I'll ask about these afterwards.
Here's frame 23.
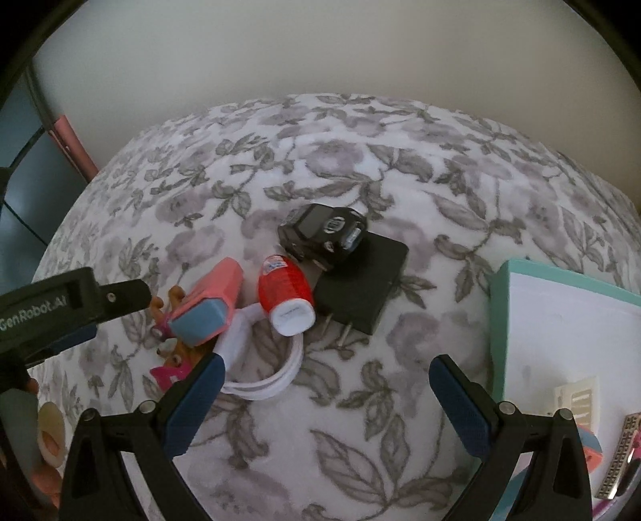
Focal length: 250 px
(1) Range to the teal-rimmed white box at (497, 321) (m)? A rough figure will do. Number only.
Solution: 0.12
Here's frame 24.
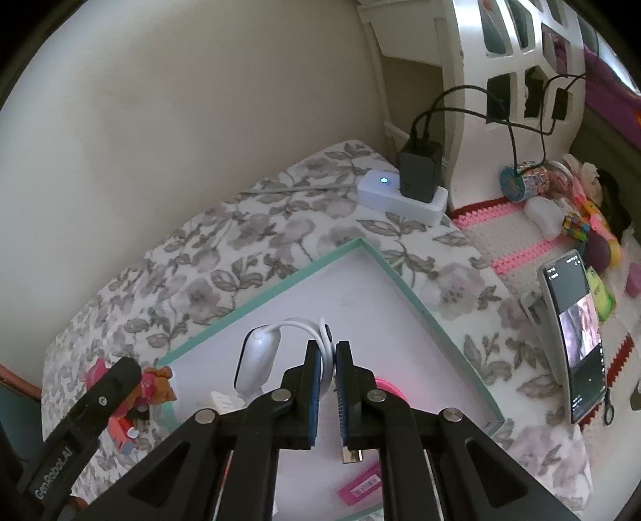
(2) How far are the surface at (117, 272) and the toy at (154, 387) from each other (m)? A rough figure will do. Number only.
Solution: 0.53
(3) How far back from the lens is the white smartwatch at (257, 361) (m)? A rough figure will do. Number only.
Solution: 0.11
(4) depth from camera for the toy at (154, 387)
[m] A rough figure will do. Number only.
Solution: 0.12
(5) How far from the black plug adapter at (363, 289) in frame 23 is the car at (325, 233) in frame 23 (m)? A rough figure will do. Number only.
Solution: 0.04
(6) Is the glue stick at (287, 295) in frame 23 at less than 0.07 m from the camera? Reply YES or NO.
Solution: NO
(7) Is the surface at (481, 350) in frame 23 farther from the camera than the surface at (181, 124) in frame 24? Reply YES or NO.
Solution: NO
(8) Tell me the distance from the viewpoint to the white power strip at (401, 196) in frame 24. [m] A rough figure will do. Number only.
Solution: 0.28
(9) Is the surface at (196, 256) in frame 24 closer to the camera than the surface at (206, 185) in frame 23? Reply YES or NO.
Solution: NO
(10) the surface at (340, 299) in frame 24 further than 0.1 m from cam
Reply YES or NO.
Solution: YES
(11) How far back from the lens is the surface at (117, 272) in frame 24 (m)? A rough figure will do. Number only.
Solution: 0.45
